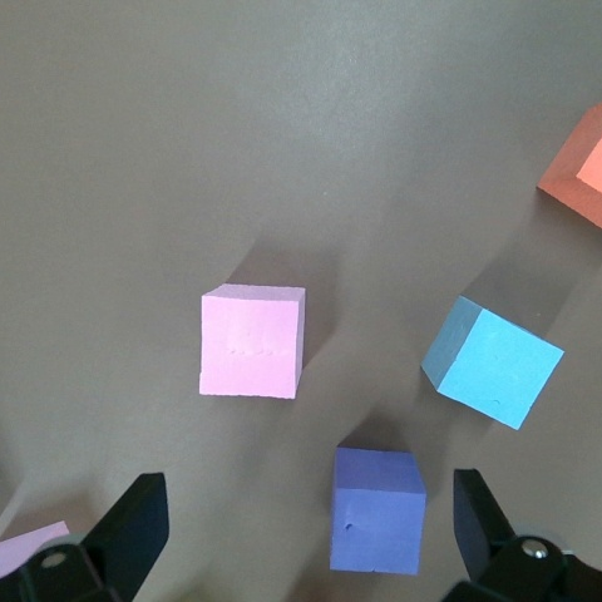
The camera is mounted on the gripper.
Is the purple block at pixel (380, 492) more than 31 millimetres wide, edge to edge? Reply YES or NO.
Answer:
YES.
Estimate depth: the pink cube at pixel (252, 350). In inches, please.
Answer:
Looks like 11.8 inches.
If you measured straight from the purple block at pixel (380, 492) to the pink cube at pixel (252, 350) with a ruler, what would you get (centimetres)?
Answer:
Approximately 12.5 centimetres.
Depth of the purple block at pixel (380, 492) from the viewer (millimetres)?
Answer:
Around 316 millimetres.
